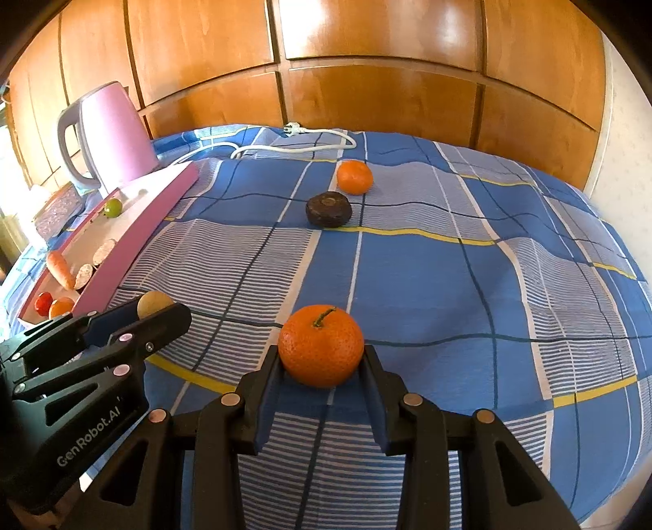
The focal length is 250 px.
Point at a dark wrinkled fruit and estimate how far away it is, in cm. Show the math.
Location: (327, 210)
Opposite edges: (307, 215), (350, 204)
Span in pixels = √((350 − 307)² + (215 − 204)²) = 44 px
Actual span ≈ 3.8 cm
Depth = focal length × actual span ÷ span in pixels = 250 × 3.8 ÷ 44 = 21.6 cm
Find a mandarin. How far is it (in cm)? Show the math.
Location: (320, 341)
Opposite edges: (279, 335), (361, 356)
Span in pixels = √((361 − 279)² + (356 − 335)²) = 85 px
Actual span ≈ 3.6 cm
Depth = focal length × actual span ÷ span in pixels = 250 × 3.6 ÷ 85 = 10.6 cm
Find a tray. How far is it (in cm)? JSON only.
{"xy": [146, 197], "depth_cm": 30.3}
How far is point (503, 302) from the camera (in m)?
0.137
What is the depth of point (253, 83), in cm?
36.1
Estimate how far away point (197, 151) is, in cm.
39.7
